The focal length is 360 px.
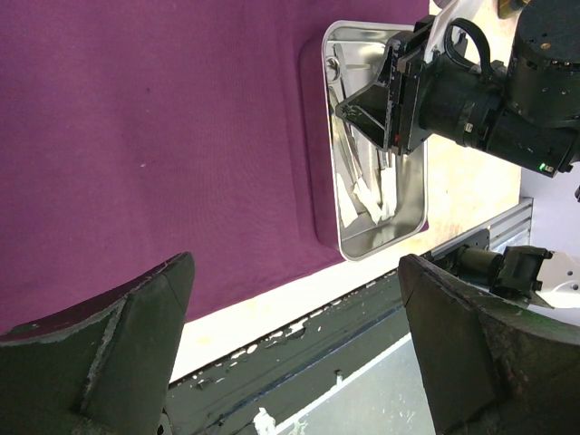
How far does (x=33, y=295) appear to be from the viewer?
0.816 feet

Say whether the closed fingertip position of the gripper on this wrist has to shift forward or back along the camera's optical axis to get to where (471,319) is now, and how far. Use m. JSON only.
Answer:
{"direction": "back", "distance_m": 0.062}

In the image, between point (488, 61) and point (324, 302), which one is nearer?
point (488, 61)

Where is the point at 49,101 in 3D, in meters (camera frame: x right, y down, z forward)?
(-0.166, -0.078, 0.236)

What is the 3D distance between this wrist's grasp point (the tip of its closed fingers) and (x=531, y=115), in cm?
18.8

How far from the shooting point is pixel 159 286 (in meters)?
0.114

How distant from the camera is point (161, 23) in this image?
270mm

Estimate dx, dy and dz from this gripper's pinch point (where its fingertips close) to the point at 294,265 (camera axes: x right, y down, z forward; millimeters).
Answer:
(-2, 34, 241)

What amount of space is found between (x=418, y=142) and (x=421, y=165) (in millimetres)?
145

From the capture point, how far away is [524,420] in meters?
0.070

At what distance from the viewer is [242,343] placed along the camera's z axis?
1.211 feet

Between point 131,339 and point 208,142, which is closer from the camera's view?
point 131,339

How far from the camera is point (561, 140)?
9.07 inches

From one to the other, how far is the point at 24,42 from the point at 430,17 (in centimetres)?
28.9

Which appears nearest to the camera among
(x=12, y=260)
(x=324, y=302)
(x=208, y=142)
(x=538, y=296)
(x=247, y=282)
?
(x=12, y=260)

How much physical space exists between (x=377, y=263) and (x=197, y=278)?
25.9 centimetres

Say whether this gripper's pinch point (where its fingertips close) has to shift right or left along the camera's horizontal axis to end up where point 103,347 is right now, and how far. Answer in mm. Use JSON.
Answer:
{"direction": "left", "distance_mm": 45}

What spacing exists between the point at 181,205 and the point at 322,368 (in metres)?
0.277

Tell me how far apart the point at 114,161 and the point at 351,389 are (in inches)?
16.32

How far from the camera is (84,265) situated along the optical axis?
0.265 meters

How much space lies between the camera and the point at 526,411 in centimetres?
6.8

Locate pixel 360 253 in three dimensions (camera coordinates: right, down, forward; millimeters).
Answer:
(75, 40, 406)

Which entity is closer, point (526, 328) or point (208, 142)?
point (526, 328)

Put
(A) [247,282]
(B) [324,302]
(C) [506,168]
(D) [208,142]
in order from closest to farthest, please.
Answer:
1. (D) [208,142]
2. (A) [247,282]
3. (B) [324,302]
4. (C) [506,168]

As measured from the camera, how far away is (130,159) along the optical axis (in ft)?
0.897

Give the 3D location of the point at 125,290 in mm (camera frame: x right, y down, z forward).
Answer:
(-49, 21, 102)
